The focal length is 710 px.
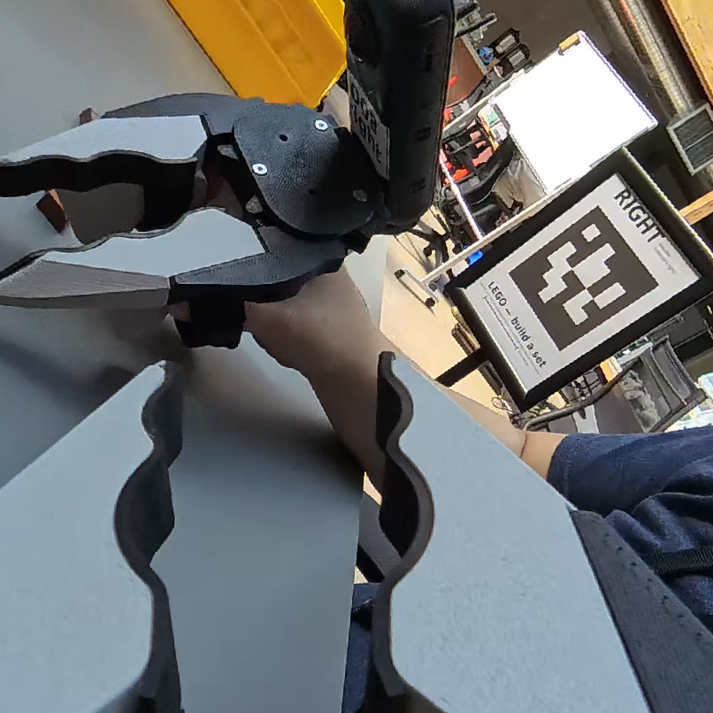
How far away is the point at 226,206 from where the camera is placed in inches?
12.44

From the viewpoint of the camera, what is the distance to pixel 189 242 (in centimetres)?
26.4

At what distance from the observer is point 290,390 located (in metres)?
0.442

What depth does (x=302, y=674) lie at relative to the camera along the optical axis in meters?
0.297

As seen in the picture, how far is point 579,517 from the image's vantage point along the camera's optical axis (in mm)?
94

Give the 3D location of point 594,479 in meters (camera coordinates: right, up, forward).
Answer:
(0.150, -0.081, 0.472)

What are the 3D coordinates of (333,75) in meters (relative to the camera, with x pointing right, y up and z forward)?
(-0.025, 0.244, 0.659)

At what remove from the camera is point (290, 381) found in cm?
45.0

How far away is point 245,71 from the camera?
26.19 inches

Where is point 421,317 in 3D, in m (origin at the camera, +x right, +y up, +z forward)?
(0.340, 0.203, 4.131)

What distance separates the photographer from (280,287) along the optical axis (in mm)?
274

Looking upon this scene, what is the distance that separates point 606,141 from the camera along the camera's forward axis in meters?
4.038
